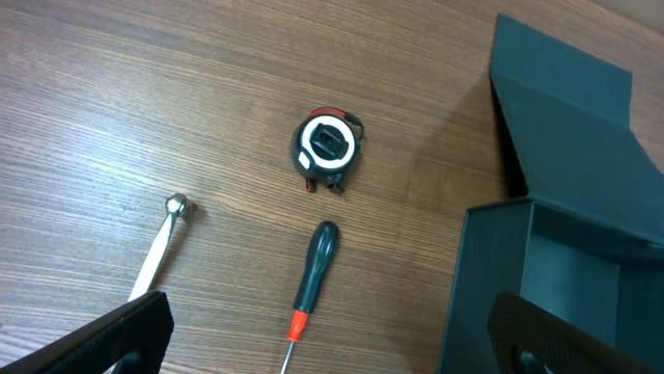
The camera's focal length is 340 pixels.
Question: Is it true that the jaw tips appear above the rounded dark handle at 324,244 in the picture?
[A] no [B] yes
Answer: A

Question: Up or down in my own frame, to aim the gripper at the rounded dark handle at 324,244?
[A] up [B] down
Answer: B

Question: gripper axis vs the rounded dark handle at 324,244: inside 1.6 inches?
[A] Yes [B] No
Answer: B

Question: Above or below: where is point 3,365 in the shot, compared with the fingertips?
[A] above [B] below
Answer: B

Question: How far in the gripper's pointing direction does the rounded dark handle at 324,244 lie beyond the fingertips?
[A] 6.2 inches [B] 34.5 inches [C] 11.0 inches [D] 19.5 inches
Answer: A

